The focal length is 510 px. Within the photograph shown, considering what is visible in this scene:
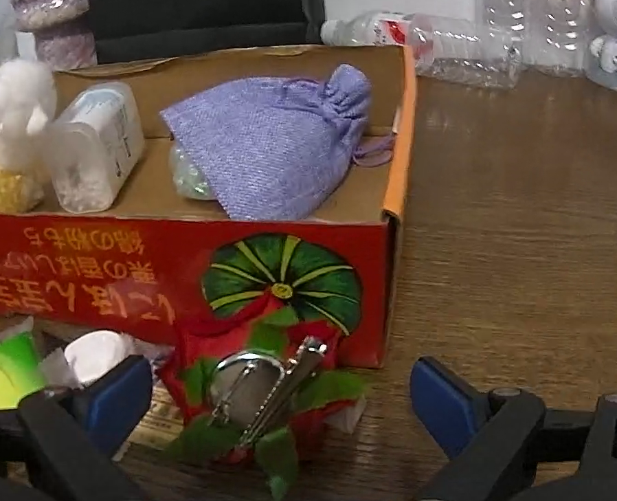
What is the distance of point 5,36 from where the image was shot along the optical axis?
546 mm

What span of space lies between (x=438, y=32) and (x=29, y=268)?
420mm

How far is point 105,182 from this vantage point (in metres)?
0.309

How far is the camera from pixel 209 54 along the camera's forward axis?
361 mm

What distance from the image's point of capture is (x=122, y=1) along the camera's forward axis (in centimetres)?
49.3

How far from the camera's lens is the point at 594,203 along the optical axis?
0.288 m

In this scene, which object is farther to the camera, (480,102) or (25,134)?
(480,102)

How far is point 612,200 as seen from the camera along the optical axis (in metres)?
0.289

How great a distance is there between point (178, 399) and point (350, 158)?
8.25 inches

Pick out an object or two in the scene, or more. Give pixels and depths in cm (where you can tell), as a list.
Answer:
- clear plastic jar (97,152)
- lilac cloth drawstring pouch (270,152): 27.6 cm
- brown wooden bench (593,242): 25.6 cm
- metal clip (263,401): 14.7 cm

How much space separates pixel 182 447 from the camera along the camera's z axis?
156 millimetres

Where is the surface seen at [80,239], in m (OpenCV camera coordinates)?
(-0.088, -0.004, 0.184)

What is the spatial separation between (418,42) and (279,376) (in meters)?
0.420

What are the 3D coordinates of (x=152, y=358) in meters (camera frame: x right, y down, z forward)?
(-0.063, 0.044, 0.198)

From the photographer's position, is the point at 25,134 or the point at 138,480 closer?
the point at 138,480

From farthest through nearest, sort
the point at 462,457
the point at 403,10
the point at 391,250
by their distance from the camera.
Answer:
the point at 403,10 > the point at 391,250 > the point at 462,457

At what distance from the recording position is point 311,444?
164 millimetres

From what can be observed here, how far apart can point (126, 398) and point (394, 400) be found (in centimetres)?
10.9
